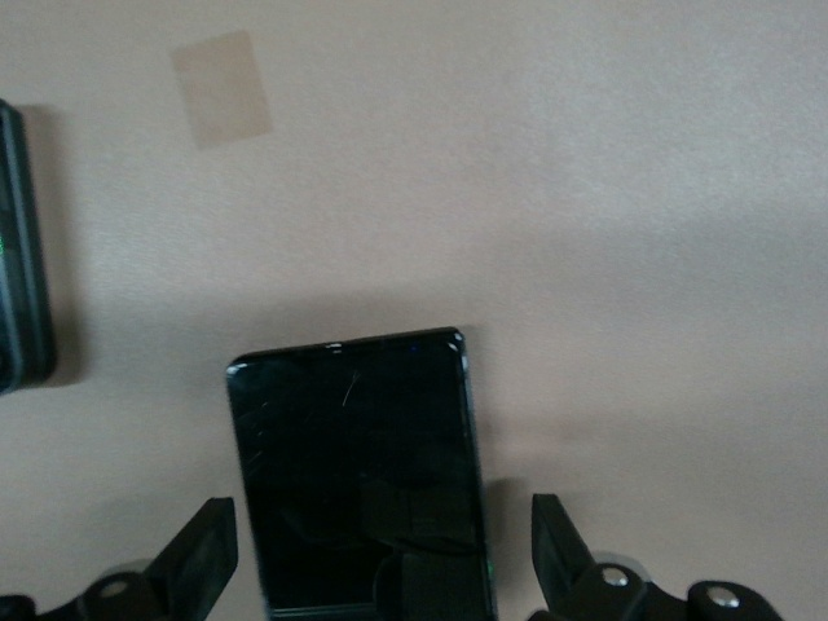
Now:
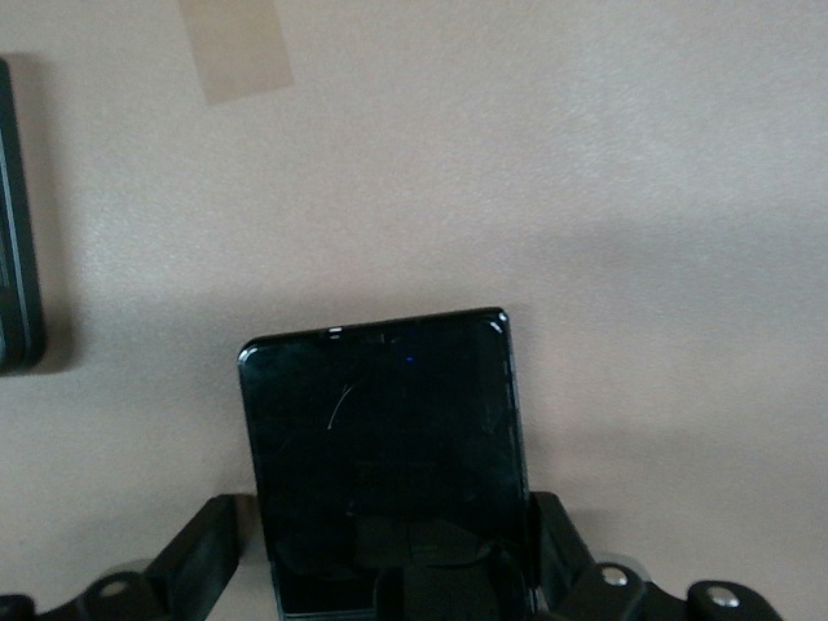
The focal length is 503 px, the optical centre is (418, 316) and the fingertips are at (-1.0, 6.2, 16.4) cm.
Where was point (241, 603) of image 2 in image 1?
[233, 592]
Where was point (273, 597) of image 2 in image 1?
[260, 592]
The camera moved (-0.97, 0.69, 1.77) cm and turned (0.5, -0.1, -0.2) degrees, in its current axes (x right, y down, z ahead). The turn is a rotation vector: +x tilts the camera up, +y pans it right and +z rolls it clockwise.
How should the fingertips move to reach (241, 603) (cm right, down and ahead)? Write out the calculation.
Same point in image 1: (233, 592)
Lens distortion: small
Without the rotation = (233, 592) rotated by (-0.5, 0.1, 0.2) degrees = (232, 597)
Shift in x = 232 - 241 = -9 px, too small to triangulate
Estimated depth ≈ 14.4 cm
Right of the camera = (x - centre x) × depth / focal length = (241 - 418) × 14.4 / 503 = -5.1 cm
Down from the camera = (y - centre y) × depth / focal length = (603 - 316) × 14.4 / 503 = 8.2 cm
From the fingertips = (right, down, depth) - fingertips = (-5.1, 8.2, 14.4) - (-1.0, 6.2, 16.4) = (-4.1, 2.0, -2.0) cm
Between the fingers? no
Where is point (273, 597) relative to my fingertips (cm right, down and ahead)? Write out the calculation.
Same point in image 1: (260, 592)
Lens distortion: small
Without the rotation = (260, 592) rotated by (-0.5, 0.1, 0.2) degrees = (259, 597)
Shift in x = 259 - 273 = -14 px
Pixels from centre = 259 - 418 = -159 px
Depth = (focal length × move right - pixels from centre × move ahead) / shift = (503 × (-0.97) - (-159) × 1.77) / (-14) = (-487.91 - (-281.43)) / (-14) = -206.48 / (-14) = 14.7 cm
Right of the camera = (x - centre x) × depth / focal length = (273 - 418) × 14.7 / 503 = -4.2 cm
Down from the camera = (y - centre y) × depth / focal length = (597 - 316) × 14.7 / 503 = 8.2 cm
From the fingertips = (right, down, depth) - fingertips = (-4.2, 8.2, 14.7) - (-1.0, 6.2, 16.4) = (-3.2, 2.0, -1.7) cm
Between the fingers? no
